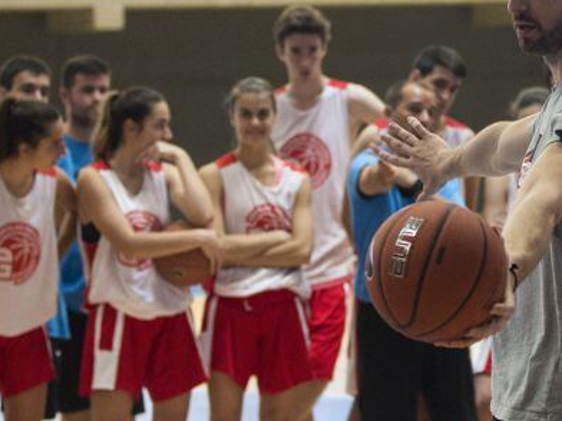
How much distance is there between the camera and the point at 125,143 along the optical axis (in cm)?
588

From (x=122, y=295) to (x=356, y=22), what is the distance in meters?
13.6

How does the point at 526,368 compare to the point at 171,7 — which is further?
the point at 171,7

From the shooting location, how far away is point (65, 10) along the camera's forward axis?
1660cm

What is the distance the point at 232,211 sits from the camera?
6.10 metres

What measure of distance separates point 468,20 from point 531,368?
16.5 meters

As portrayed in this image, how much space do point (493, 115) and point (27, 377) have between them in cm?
1462

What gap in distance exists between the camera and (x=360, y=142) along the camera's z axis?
609 cm

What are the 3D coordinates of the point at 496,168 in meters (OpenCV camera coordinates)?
(0.50, -0.10, 3.36)

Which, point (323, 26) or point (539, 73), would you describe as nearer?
point (323, 26)

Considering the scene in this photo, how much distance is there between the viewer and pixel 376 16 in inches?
748

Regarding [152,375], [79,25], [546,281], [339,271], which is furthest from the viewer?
[79,25]

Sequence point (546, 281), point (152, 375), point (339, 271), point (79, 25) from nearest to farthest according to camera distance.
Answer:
point (546, 281) < point (152, 375) < point (339, 271) < point (79, 25)

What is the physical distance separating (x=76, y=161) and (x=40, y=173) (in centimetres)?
75

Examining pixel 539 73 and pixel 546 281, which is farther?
pixel 539 73

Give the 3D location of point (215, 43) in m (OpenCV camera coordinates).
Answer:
(-0.82, -2.10, 18.36)

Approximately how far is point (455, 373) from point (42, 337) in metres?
1.63

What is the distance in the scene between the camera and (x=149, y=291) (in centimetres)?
576

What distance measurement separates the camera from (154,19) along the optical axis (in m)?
18.1

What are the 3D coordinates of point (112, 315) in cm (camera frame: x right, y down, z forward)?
(-66, 41, 575)

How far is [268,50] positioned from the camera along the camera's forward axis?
18462 millimetres

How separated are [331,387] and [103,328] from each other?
3856 millimetres

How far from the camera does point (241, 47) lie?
18.4 meters
